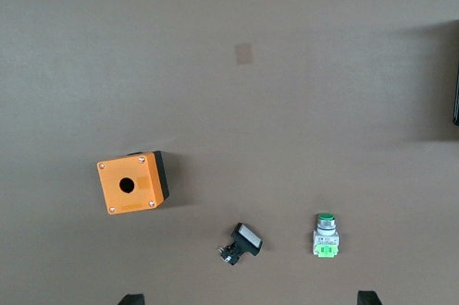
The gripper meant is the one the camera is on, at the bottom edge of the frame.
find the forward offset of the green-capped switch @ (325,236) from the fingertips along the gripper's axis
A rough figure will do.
approximately 0.38 metres
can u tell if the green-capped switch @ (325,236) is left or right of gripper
right
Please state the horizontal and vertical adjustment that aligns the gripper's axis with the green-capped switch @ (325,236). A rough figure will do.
right: 0.08 metres and down: 0.08 metres
